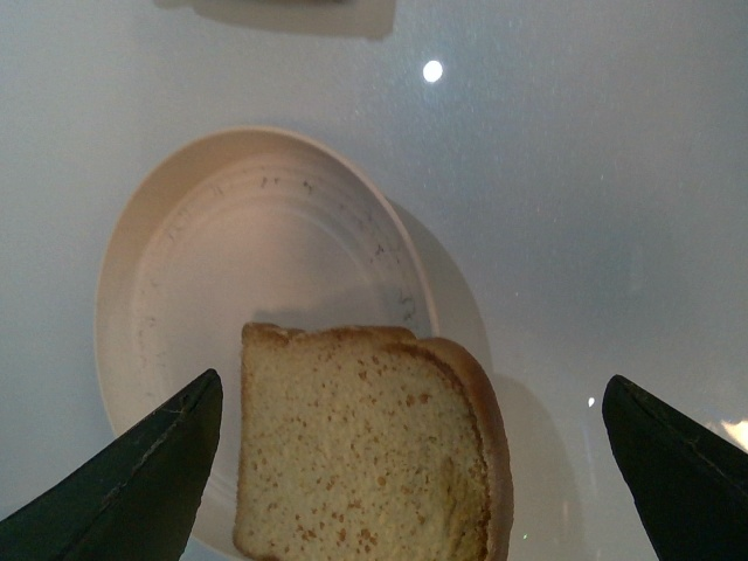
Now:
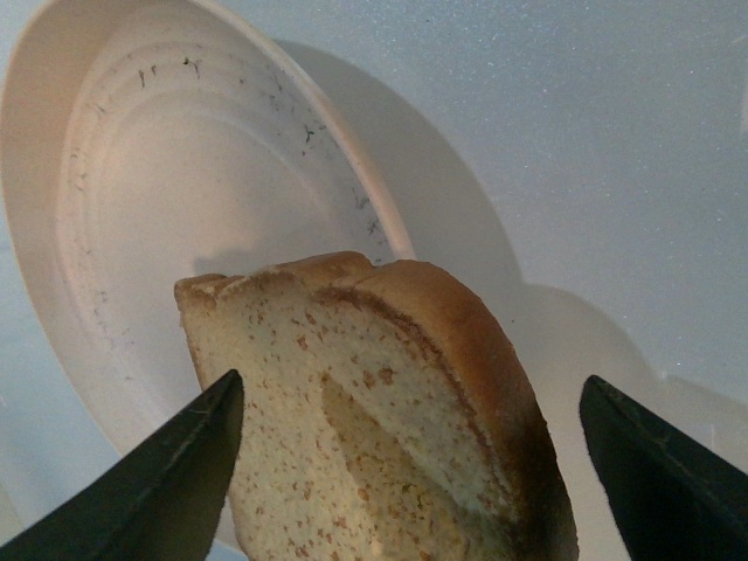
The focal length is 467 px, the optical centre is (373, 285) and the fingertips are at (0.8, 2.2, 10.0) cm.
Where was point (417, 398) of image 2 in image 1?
[442, 411]
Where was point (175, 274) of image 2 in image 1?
[232, 316]
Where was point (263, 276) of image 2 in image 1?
[344, 330]
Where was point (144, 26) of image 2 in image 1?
[284, 156]
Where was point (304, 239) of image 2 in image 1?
[353, 313]
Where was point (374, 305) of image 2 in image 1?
[428, 356]
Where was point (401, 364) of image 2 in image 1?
[437, 391]
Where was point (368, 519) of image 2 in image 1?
[381, 498]
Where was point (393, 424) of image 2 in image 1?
[420, 429]
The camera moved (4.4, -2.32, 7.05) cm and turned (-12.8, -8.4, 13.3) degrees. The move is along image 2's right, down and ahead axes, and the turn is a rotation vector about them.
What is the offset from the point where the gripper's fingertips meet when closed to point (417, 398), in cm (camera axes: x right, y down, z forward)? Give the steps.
Same point in image 1: (442, 411)
Lens distortion: small
Corrected for the turn = (442, 411) rotated by (12.8, 8.4, -13.3) degrees = (526, 280)
Shift in y = 280 - 398 = -118 px
Pixels from centre = 280 - 285 = -5 px
Depth = (focal length * move down - pixels from centre * move ahead) / shift = (467 * (-2.32) - (-5) * 7.05) / (-118) = (-1083.44 - (-35.25)) / (-118) = -1048.19 / (-118) = 8.9 cm
Right of the camera = (x - centre x) * depth / focal length = (417 - 373) * 8.9 / 467 = 0.8 cm
Down from the camera = (y - centre y) * depth / focal length = (398 - 285) * 8.9 / 467 = 2.2 cm
Offset = (right, down, depth) - fingertips = (0.8, 2.2, 8.9) - (0.8, 2.2, 10.0) = (0.0, 0.0, -1.1) cm
Between the fingers? yes
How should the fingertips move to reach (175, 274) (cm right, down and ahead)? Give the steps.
Same point in image 1: (232, 316)
Lens distortion: small
Corrected for the turn = (232, 316) rotated by (12.8, 8.4, -13.3) degrees = (302, 236)
Shift in x = 302 - 175 = 127 px
Pixels from centre = 302 - 373 = -71 px
Depth = (focal length * move right - pixels from centre * move ahead) / shift = (467 * 4.4 - (-71) * 7.05) / 127 = (2054.8 - (-500.55)) / 127 = 2555.35 / 127 = 20.1 cm
Right of the camera = (x - centre x) * depth / focal length = (175 - 373) * 20.1 / 467 = -8.5 cm
Down from the camera = (y - centre y) * depth / focal length = (274 - 285) * 20.1 / 467 = -0.5 cm
Offset = (right, down, depth) - fingertips = (-8.5, -0.5, 20.1) - (0.8, 2.2, 10.0) = (-9.3, -2.7, 10.1) cm
Between the fingers? no
